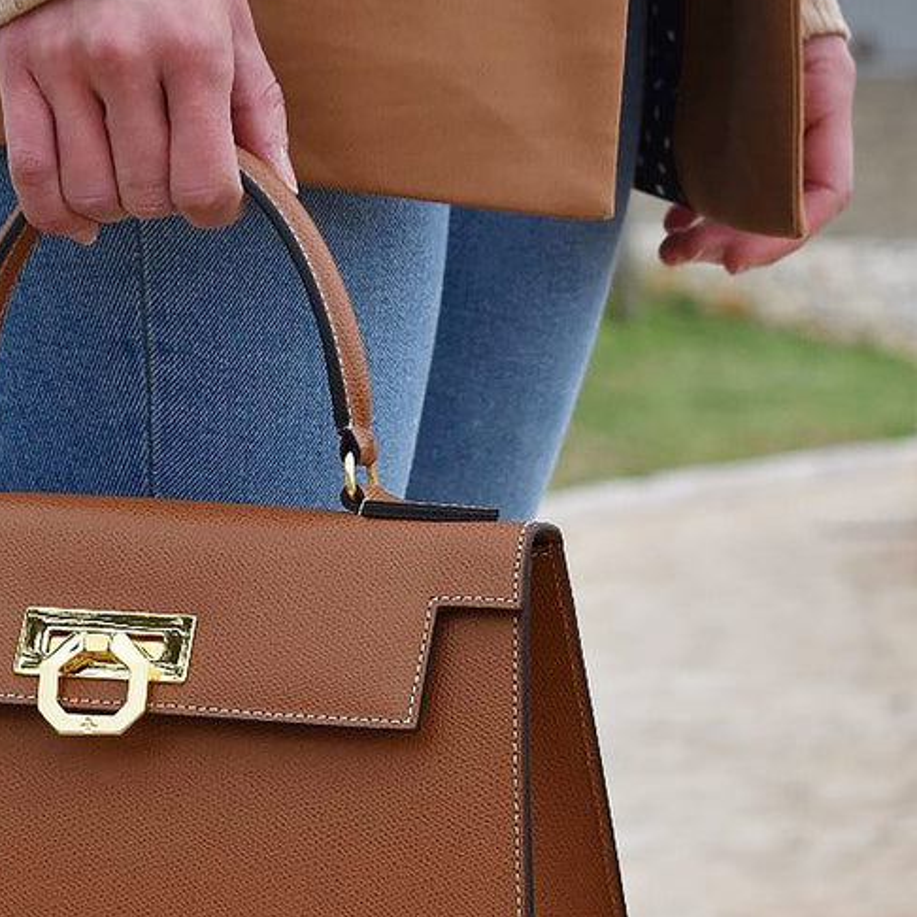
As far as I can tell, the handbag flap is 4.3 feet from the camera.
In real life, the gold turn-lock hardware is about 0.2 feet long.
The brown leather handbag lies at roughly 4.3 feet from the camera.
